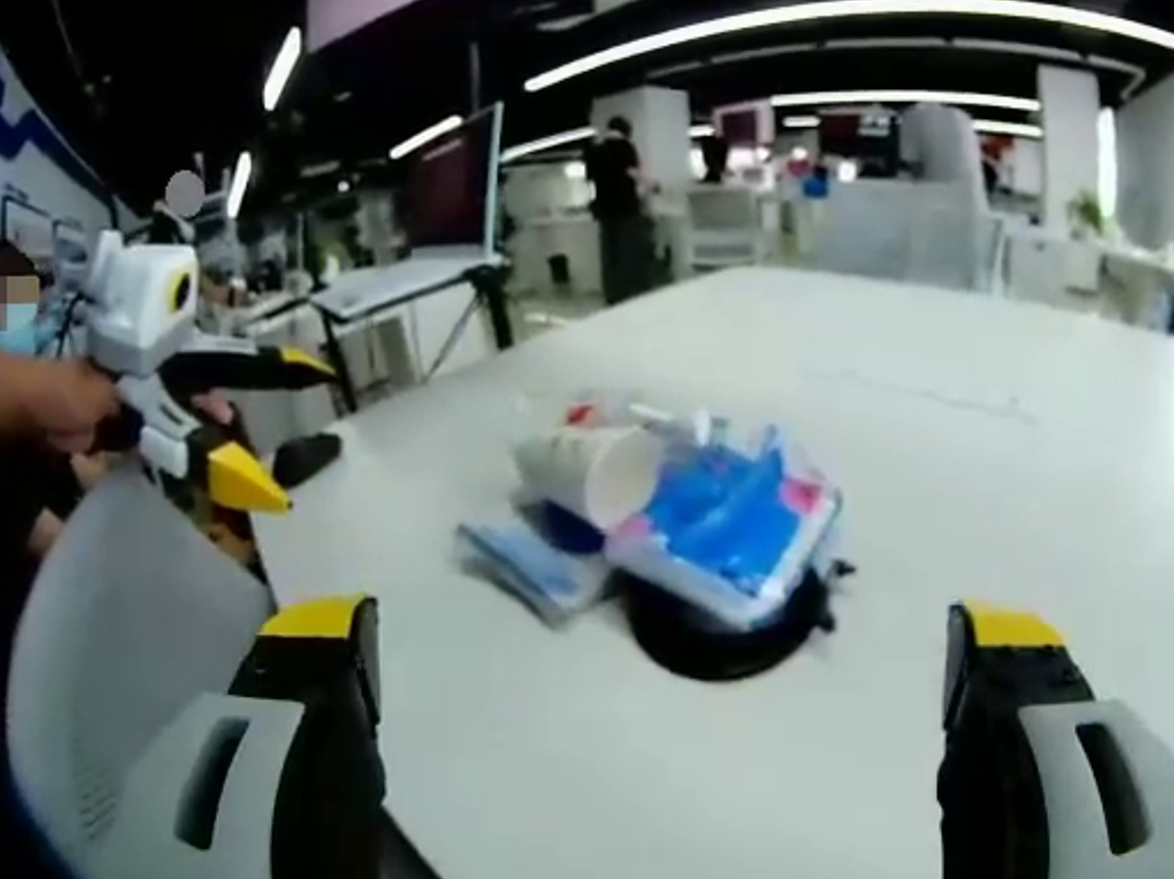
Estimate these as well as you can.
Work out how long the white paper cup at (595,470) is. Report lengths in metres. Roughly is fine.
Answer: Approx. 0.10 m.
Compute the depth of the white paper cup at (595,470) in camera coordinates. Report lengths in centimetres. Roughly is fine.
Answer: Approx. 29 cm.
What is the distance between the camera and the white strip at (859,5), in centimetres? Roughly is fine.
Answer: Approx. 265 cm.
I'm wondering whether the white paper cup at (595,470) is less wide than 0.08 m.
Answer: Yes.
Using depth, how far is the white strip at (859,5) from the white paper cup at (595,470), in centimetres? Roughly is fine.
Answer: Approx. 420 cm.
